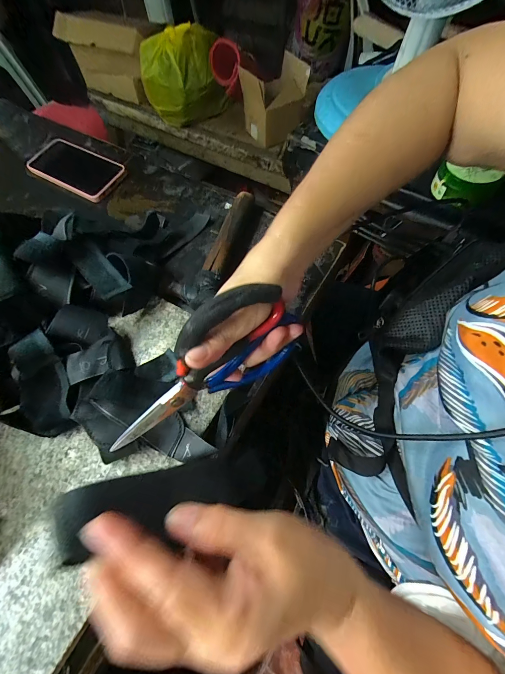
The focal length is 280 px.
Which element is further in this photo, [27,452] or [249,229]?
[249,229]

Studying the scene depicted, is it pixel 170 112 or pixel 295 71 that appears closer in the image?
pixel 295 71

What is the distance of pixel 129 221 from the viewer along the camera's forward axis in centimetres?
42.0

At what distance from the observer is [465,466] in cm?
20.5

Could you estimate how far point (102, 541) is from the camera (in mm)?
127

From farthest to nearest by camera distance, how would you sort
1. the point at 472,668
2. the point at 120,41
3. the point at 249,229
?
the point at 120,41
the point at 249,229
the point at 472,668

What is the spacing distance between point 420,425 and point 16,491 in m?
0.378

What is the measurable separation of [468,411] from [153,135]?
1352mm

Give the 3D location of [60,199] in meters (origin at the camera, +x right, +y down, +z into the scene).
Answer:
(-0.315, -0.226, 0.462)

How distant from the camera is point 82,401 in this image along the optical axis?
26.8 cm

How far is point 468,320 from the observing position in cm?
22.4

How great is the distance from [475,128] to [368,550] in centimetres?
46.3

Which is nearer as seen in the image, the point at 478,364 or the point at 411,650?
the point at 411,650

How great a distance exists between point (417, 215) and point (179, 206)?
1.502 ft

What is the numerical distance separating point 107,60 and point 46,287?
1092mm

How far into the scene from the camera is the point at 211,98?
2.916 ft

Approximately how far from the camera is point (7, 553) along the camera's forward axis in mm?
241

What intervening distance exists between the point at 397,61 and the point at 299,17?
180.6 cm

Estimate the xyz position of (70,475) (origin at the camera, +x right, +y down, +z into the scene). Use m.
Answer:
(-0.171, 0.130, 0.264)

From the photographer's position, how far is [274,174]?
2.997ft

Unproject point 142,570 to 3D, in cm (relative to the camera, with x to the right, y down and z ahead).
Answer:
(-4.9, 10.4, 12.5)

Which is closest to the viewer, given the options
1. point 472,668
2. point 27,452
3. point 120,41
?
point 472,668

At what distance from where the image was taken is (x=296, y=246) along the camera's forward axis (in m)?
0.212
